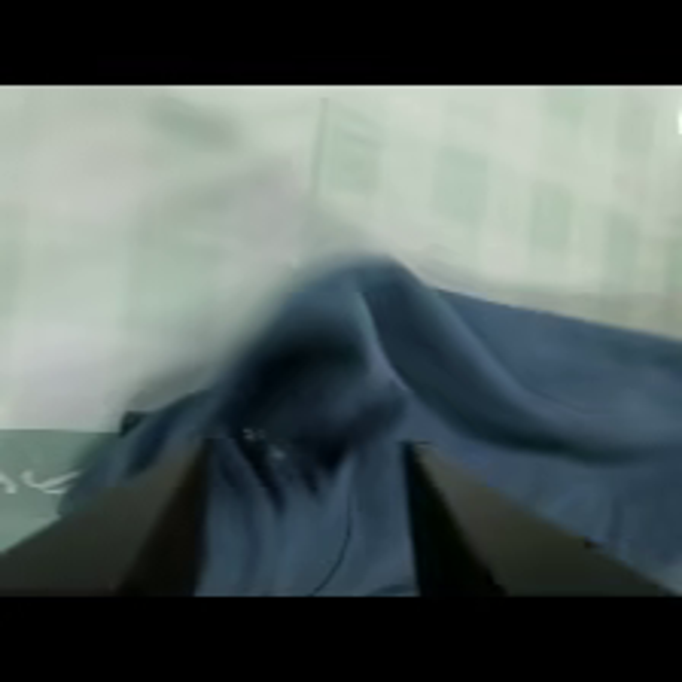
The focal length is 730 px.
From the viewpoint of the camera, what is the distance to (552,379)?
16.78 inches

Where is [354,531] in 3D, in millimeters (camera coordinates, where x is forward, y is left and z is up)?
(346, -17, -84)

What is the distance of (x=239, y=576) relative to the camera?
0.312m

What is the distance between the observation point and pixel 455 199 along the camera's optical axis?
0.377 metres

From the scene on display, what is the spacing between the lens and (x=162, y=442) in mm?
284

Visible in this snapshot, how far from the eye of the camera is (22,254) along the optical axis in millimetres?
253

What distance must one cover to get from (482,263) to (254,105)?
0.155 metres

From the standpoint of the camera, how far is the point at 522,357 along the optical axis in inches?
16.17

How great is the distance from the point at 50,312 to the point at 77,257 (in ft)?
0.073

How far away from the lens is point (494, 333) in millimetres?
398

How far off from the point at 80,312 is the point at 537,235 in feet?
0.870

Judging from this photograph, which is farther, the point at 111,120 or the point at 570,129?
the point at 570,129

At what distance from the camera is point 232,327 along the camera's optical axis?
304mm

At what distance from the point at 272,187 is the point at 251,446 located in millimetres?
111

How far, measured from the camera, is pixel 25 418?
0.843 feet

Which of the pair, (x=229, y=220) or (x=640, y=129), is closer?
(x=229, y=220)

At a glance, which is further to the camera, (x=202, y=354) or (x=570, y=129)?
(x=570, y=129)

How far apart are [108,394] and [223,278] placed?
66 mm

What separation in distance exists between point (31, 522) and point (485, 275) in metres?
0.255

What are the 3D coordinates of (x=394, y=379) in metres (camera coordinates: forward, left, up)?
(0.357, -0.037, -0.013)

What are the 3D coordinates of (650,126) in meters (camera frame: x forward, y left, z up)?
(0.479, -0.218, 0.149)
